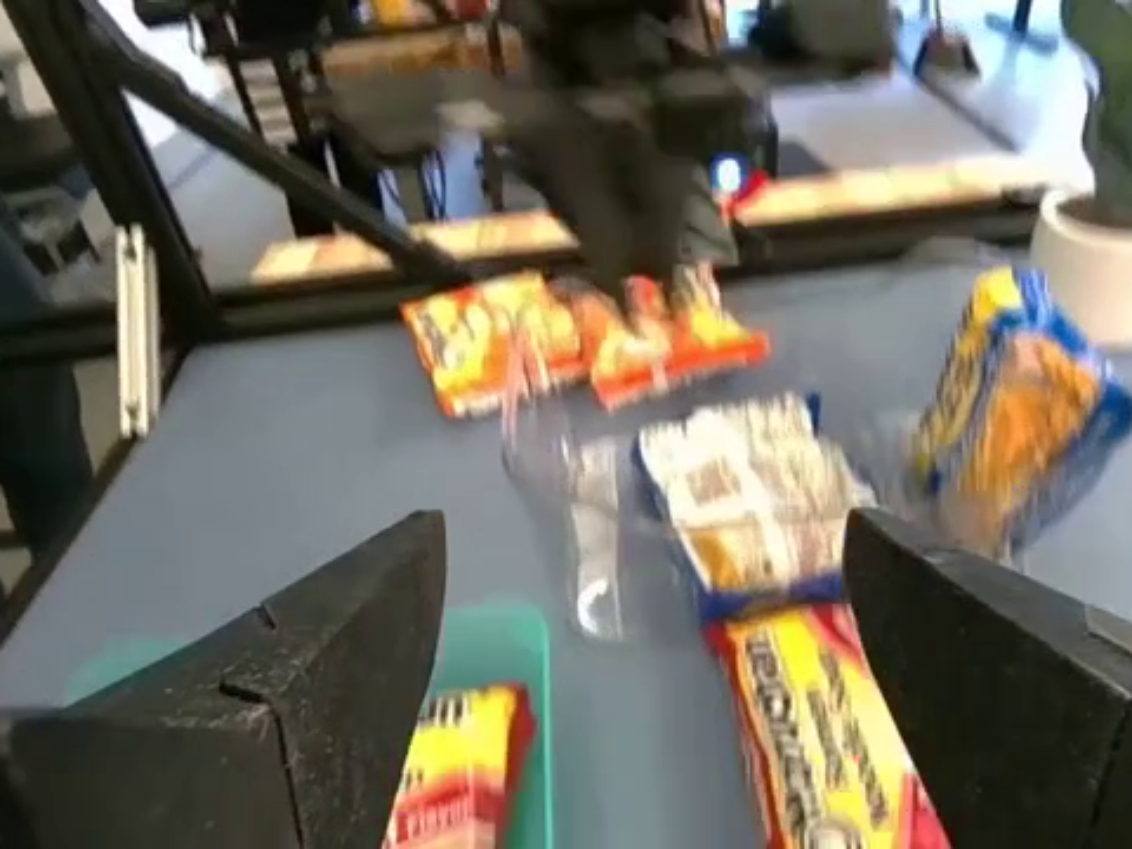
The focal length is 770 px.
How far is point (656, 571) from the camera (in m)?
0.39
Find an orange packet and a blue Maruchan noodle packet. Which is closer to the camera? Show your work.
Orange packet: at (463, 319), depth ~ 54.2 cm
Blue Maruchan noodle packet: at (1029, 420), depth ~ 31.1 cm
Compare the depths: 31.1 < 54.2
Closer to the camera: blue Maruchan noodle packet
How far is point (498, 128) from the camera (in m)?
0.24
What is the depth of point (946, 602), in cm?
8.2
